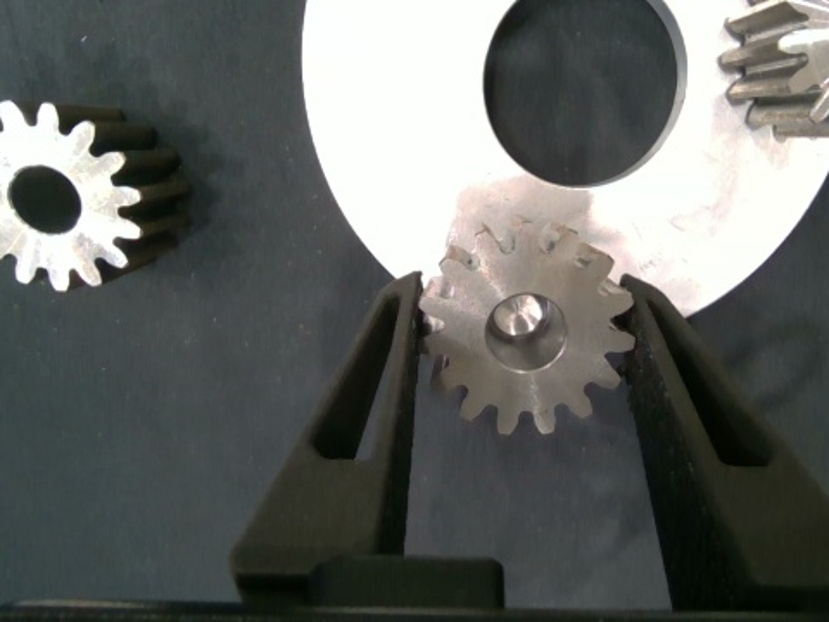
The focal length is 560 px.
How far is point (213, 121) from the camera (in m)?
0.14
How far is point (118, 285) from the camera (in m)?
0.15
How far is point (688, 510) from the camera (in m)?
0.08
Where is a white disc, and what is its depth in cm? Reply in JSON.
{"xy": [691, 218], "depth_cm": 14.7}
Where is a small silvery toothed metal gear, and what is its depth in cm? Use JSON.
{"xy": [75, 190], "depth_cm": 12.7}
